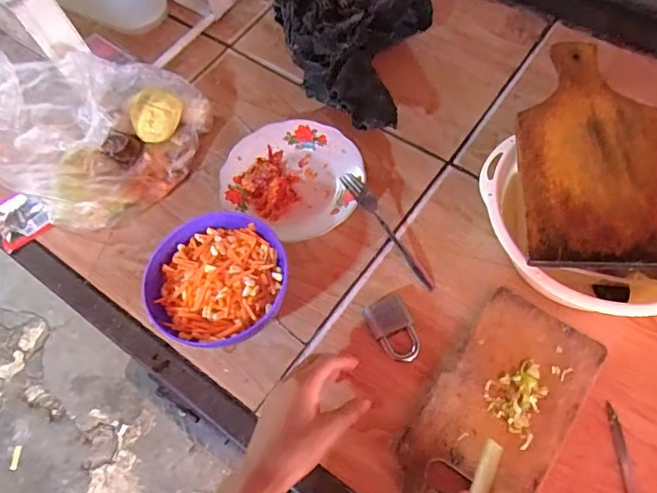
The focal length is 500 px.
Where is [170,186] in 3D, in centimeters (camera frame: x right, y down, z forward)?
(-21.0, -8.0, 68.9)

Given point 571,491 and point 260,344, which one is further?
point 260,344

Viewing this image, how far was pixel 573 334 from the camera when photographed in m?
0.535

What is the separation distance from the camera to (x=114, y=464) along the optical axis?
4.546 ft

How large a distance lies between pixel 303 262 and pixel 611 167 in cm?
36.4

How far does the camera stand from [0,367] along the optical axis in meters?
1.560

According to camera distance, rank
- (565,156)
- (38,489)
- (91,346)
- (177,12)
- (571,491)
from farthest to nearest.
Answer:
(91,346) > (38,489) > (177,12) > (565,156) > (571,491)

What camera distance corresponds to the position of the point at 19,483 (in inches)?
54.91

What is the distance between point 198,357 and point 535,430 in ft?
1.227

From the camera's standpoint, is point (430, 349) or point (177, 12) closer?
point (430, 349)

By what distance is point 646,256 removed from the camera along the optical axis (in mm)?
464

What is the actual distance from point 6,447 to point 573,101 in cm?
162.9

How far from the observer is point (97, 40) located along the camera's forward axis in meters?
0.831

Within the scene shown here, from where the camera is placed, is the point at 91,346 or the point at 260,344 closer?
the point at 260,344

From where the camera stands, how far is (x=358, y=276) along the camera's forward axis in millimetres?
611

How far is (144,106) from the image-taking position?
67.1cm

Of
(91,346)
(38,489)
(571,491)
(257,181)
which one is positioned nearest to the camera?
(571,491)

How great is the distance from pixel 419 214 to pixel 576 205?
0.199 m

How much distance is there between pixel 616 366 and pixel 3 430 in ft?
5.225

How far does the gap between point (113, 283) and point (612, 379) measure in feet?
1.951

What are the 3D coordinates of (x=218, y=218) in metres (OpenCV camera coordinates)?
(-0.126, -0.033, 0.594)

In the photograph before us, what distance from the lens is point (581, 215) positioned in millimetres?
489

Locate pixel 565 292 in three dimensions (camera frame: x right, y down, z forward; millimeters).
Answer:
(233, 45, 479)
